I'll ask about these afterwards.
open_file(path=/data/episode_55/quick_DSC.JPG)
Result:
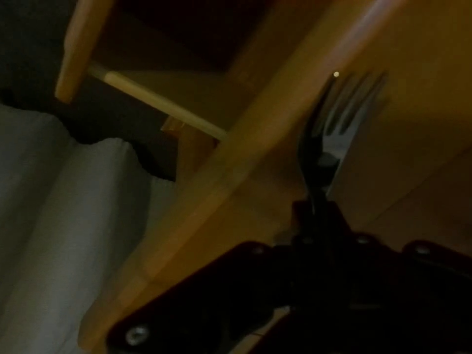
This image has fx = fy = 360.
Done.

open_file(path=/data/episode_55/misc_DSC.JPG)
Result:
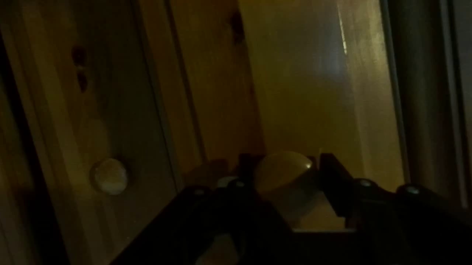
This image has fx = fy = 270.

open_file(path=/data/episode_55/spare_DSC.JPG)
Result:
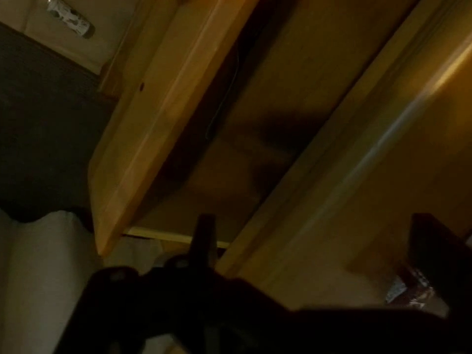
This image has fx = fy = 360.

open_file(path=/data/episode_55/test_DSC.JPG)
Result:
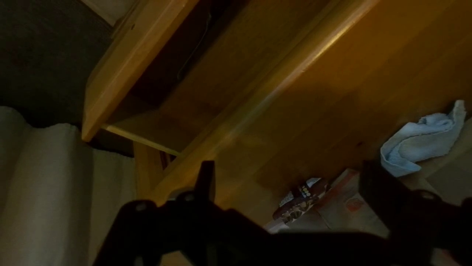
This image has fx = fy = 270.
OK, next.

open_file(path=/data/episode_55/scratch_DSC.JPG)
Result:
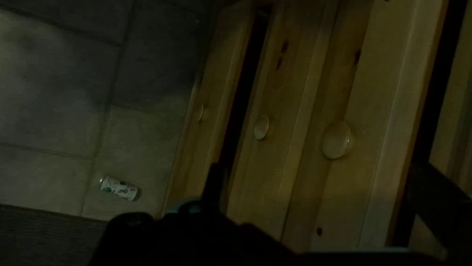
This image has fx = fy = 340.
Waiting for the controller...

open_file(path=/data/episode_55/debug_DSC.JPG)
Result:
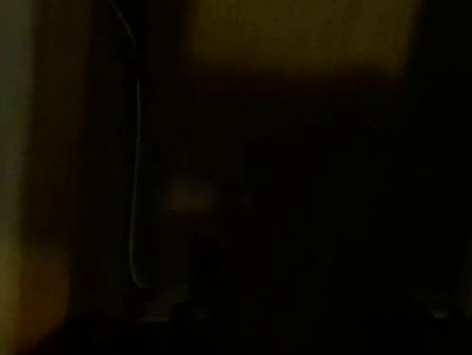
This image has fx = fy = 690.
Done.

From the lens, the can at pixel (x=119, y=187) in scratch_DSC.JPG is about 96 centimetres away.
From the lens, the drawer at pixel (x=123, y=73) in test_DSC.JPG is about 37 centimetres away.
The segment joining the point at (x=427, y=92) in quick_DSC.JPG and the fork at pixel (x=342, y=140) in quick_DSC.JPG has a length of 4 centimetres.
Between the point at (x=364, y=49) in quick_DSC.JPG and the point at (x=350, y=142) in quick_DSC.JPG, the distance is 4 centimetres.
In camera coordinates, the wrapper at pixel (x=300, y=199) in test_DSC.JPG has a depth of 42 centimetres.
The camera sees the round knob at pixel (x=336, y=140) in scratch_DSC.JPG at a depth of 42 centimetres.
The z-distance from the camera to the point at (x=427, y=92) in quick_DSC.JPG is 15 centimetres.
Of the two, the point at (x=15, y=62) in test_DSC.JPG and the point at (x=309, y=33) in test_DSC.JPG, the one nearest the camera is the point at (x=309, y=33) in test_DSC.JPG.
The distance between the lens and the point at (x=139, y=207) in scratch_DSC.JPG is 101 centimetres.
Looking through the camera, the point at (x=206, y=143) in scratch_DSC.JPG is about 76 centimetres away.
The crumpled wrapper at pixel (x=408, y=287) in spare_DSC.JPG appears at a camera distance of 39 centimetres.
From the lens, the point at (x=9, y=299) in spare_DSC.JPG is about 92 centimetres away.
